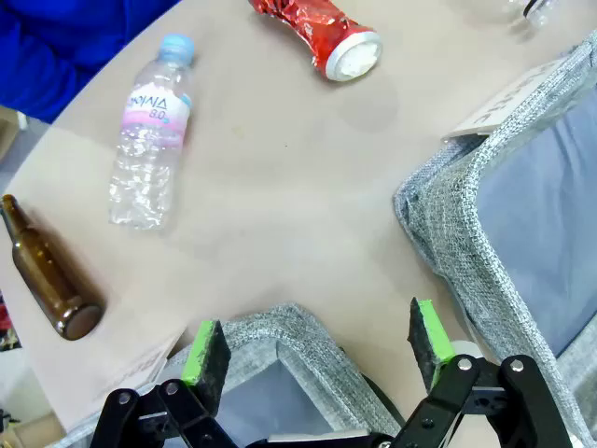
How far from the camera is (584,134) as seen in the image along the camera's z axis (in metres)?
0.21

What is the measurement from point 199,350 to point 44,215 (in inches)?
12.30

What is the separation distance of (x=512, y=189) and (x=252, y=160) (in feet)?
0.68

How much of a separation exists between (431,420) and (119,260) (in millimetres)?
286

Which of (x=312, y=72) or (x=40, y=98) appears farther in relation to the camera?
(x=40, y=98)

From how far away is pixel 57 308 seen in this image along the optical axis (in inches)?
9.17

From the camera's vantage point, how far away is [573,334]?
20.1cm

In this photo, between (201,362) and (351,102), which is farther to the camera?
(351,102)

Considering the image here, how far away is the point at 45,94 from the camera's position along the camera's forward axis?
303 mm

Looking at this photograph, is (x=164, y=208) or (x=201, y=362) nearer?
(x=201, y=362)

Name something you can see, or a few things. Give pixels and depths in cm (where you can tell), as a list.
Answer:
- small water bottle (150, 140)
- red can (317, 28): 22.7 cm

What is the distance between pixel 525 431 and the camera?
66 mm

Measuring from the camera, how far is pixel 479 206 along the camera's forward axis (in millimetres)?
226

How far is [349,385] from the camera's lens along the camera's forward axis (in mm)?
182

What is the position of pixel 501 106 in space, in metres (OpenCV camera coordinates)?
(0.141, -0.085, 0.196)

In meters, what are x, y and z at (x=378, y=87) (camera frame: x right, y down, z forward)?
(0.064, -0.115, 0.253)

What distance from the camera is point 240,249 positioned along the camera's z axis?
0.26m

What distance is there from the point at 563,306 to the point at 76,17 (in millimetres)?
547
